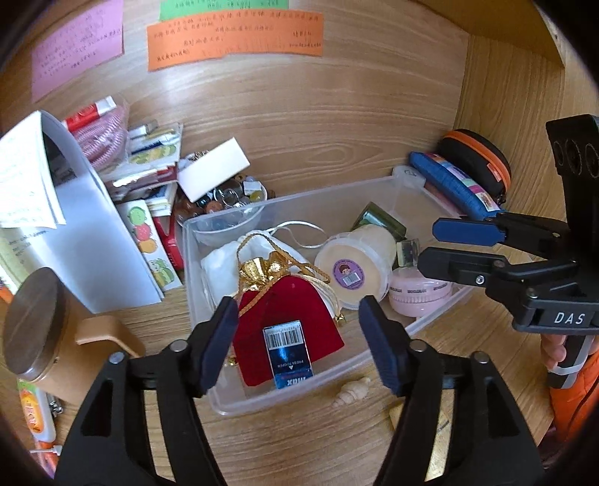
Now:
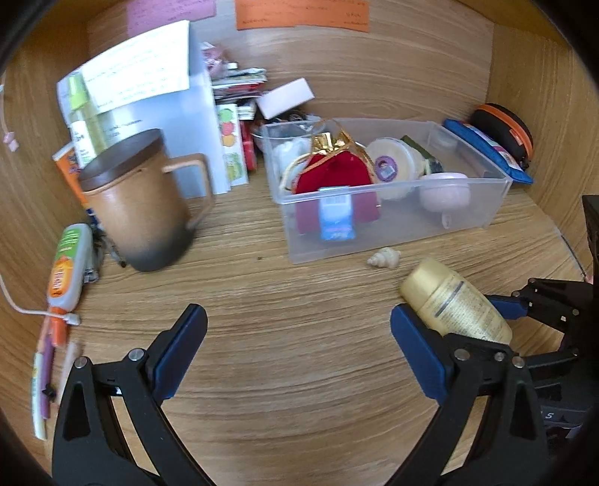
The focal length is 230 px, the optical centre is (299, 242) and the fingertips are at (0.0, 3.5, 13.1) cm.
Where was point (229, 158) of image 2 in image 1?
[153, 265]
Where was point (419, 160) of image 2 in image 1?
[389, 249]
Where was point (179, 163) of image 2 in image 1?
[91, 337]
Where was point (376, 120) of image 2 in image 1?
[330, 190]
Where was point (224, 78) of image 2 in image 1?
[126, 160]
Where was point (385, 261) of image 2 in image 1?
[352, 400]
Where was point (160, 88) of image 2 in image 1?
[39, 219]
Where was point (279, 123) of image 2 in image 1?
[205, 216]
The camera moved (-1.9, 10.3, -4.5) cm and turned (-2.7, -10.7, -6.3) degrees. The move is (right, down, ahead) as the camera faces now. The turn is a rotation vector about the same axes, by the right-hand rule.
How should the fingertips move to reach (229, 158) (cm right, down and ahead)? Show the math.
Same point in image 1: (153, 265)
Lens distortion: too large to triangulate
Depth by eye ≈ 26.1 cm
Right of the camera ≈ -8.6 cm
Down from the camera ≈ -10.3 cm
Offset = (right, down, depth) − fingertips = (-8.6, -10.3, 26.1) − (0.0, 3.5, 13.1) = (-8.6, -13.8, 13.0) cm
Is that point where the fingertips would close? no
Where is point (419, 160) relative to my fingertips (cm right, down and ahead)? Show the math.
Same point in image 1: (389, 249)
Lens distortion: too large to triangulate
Depth by eye ≈ 22.4 cm
Right of the camera ≈ 13.7 cm
Down from the camera ≈ -9.3 cm
Offset = (right, down, depth) − fingertips = (13.7, -9.3, 22.4) − (0.0, 3.5, 13.1) = (13.7, -12.8, 9.3) cm
Is that point where the fingertips would close? no
